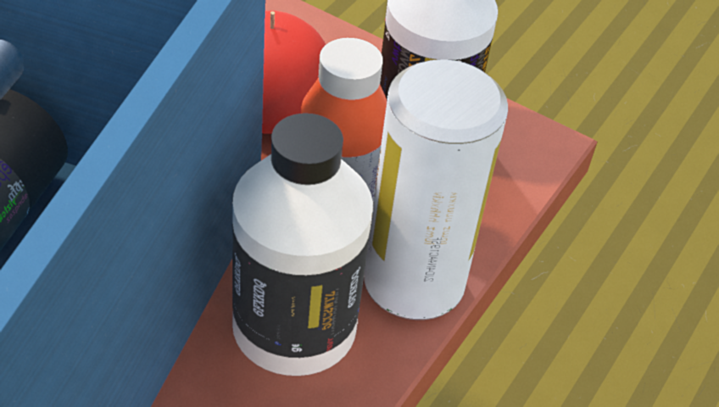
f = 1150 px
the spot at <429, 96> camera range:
501 mm
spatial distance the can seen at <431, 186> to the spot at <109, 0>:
175 mm
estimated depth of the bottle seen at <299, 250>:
490 mm
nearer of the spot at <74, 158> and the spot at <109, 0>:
the spot at <109, 0>
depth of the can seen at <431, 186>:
508 mm
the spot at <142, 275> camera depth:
471 mm
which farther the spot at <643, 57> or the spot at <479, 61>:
the spot at <643, 57>
